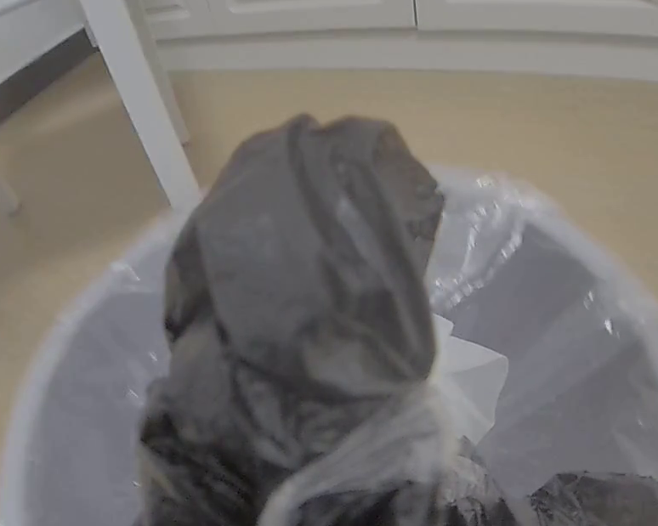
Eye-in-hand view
Between the spot at pixel (110, 505) and the spot at pixel (622, 56), the one lying at greater depth is the spot at pixel (622, 56).
Comparing the spot at pixel (22, 354) with the spot at pixel (558, 123), the nearer to the camera is the spot at pixel (22, 354).
The camera is separated from the spot at pixel (86, 252) by twenty-two inches.
The spot at pixel (593, 93) lies at roughly twenty-four inches from the camera.
Taking depth into account, the spot at pixel (110, 505) and the spot at pixel (593, 93) are thirty inches apart.
The spot at pixel (576, 87) has a depth from the camera of twenty-five inches.
